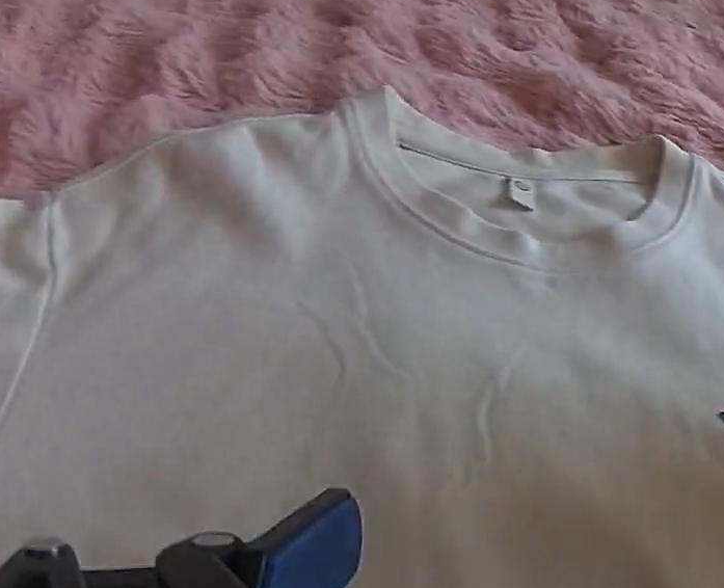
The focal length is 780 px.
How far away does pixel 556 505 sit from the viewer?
0.259 metres

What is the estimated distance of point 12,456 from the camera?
264mm

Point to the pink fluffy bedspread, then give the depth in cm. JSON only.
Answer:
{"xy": [444, 21], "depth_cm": 56.5}

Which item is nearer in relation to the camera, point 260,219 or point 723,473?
point 723,473

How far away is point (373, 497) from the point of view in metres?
0.260

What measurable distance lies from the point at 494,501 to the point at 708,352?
12.9 cm

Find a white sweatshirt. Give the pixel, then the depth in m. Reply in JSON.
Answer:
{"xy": [358, 343], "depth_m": 0.310}

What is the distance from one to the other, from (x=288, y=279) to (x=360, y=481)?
105 millimetres

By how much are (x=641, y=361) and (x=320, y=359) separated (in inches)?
5.23

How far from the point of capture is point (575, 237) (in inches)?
14.33

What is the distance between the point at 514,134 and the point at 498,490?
0.258 metres

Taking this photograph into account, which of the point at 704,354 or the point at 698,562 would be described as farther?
the point at 704,354

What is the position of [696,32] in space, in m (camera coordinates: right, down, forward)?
(0.301, -0.250, 0.650)

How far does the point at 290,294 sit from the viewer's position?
1.083 feet

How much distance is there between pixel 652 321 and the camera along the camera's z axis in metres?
0.328

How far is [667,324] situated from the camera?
32.6 cm

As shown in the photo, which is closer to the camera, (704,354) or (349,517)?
(349,517)

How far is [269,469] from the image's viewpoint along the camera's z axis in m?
0.267

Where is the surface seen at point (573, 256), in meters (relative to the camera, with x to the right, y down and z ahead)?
(0.099, -0.018, 0.356)
